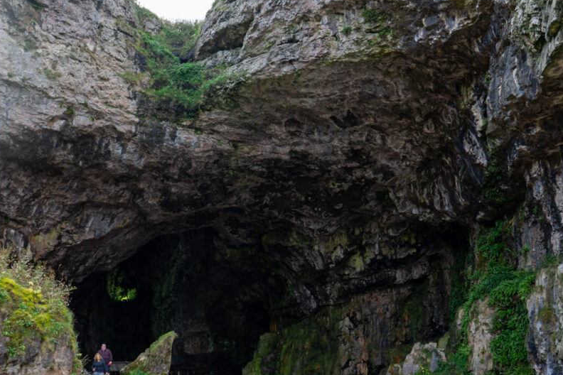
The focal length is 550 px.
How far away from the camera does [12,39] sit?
2402 centimetres

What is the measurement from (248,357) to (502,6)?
1263 inches

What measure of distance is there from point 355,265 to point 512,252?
10185 millimetres

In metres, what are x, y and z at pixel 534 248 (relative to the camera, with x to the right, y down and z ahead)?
(10.42, 2.67, 24.99)

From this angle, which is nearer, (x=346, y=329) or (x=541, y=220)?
(x=541, y=220)

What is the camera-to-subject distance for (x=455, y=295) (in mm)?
30633

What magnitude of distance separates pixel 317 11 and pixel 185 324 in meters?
26.2

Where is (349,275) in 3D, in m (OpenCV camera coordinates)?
(4.08, 5.57, 35.35)

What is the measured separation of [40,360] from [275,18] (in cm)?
1783

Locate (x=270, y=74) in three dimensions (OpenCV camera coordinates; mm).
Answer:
(-611, -4878, 24741)

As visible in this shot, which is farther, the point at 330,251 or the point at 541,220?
the point at 330,251

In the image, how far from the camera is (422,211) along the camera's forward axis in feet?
99.2

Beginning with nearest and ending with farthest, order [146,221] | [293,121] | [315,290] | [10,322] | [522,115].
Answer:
1. [10,322]
2. [522,115]
3. [293,121]
4. [146,221]
5. [315,290]

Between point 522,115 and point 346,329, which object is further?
point 346,329

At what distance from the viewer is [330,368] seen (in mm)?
36075

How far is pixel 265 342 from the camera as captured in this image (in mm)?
41003

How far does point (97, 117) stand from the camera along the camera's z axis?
25732 millimetres

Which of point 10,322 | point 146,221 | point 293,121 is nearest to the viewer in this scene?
point 10,322

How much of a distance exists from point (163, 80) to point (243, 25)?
4.71 metres

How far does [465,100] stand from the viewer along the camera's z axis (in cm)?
2445

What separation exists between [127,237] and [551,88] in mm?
22837

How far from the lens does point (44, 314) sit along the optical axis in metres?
12.7

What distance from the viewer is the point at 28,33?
80.6 ft
